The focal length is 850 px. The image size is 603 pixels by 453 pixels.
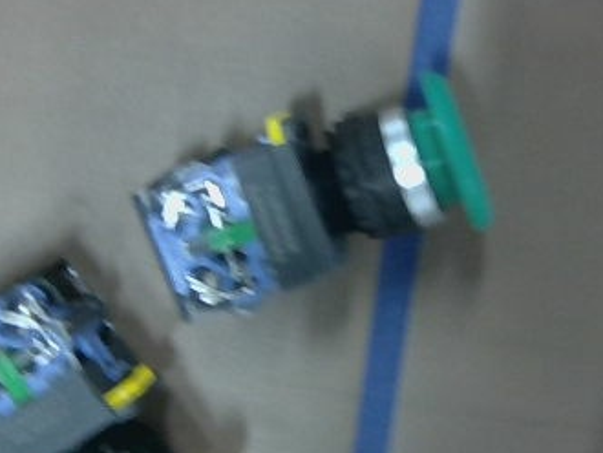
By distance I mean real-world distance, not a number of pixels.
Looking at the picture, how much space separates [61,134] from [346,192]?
81mm

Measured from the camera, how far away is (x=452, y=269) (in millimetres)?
226

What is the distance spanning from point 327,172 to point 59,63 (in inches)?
3.10

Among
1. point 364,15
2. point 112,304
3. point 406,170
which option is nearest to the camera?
point 406,170

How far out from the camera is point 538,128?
216 mm

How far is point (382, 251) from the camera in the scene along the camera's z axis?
0.746 ft

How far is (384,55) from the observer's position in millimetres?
217

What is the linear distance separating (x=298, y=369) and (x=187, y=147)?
6.8cm

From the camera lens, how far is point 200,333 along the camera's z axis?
236 millimetres

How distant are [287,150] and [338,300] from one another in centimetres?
5.3

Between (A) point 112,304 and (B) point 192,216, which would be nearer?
(B) point 192,216

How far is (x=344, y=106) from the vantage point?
221 millimetres

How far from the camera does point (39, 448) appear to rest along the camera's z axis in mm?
211

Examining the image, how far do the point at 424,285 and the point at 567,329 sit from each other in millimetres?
41

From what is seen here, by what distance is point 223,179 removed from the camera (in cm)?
20.1

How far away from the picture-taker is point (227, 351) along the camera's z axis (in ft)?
0.776

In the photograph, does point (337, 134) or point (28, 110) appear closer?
point (337, 134)

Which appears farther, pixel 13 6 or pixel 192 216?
pixel 13 6

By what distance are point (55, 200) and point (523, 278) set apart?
12.7 cm

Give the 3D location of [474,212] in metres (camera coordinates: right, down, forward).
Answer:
(0.040, -0.003, 0.194)

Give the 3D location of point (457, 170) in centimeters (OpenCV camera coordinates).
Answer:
(3.6, -1.3, 19.1)

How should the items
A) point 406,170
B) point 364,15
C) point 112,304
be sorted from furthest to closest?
1. point 112,304
2. point 364,15
3. point 406,170

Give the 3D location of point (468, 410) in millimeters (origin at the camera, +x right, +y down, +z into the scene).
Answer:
(46, 51, 233)
